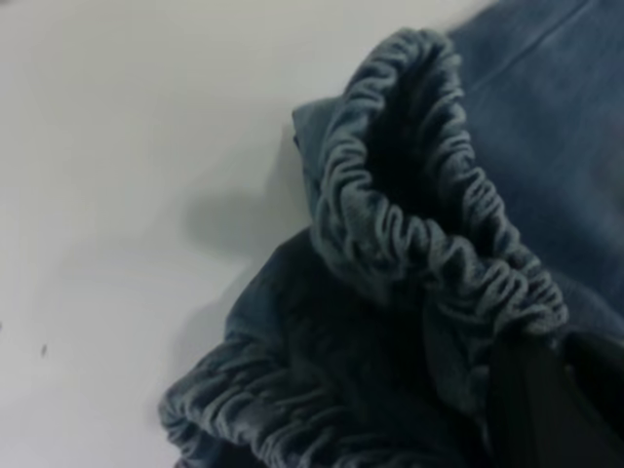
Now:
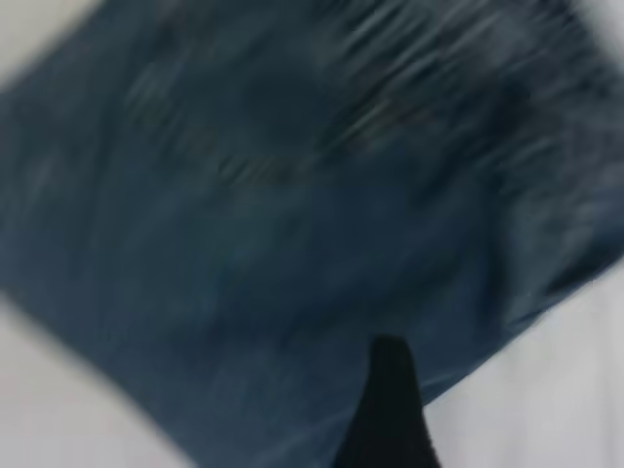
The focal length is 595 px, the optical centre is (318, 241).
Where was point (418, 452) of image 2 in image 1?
on the gripper
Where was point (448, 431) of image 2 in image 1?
out of view
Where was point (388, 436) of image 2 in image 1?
on the gripper
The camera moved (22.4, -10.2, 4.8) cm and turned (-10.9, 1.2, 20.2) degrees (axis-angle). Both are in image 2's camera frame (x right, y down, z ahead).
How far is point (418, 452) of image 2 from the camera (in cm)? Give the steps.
Same point in image 1: it moves with the camera, so can't triangulate
Depth ~ 8.5 cm
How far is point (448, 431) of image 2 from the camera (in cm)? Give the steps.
Same point in image 1: out of view, so can't triangulate
Depth ~ 35.7 cm
